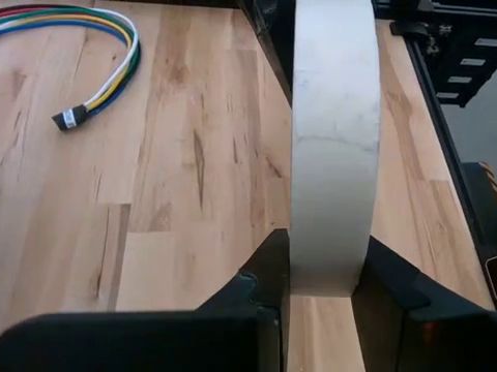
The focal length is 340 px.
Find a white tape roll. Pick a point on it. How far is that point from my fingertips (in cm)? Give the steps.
Where the fingertips would meet: pixel (323, 248), depth ≈ 11.0 cm
White tape roll: pixel (337, 58), depth ≈ 7.2 cm
Ahead = object depth - fingertip depth = 7.2 - 11.0 = -3.8 cm
Right of the fingertips ≈ -0.1 cm
Down from the fingertips ≈ -4.7 cm
Straight-line distance = sqrt(ahead^2 + right^2 + down^2) = sqrt((-3.8)^2 + (-0.1)^2 + (-4.7)^2) = 6.0 cm
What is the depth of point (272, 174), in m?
0.377
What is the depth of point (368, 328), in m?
0.081
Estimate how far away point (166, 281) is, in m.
0.309
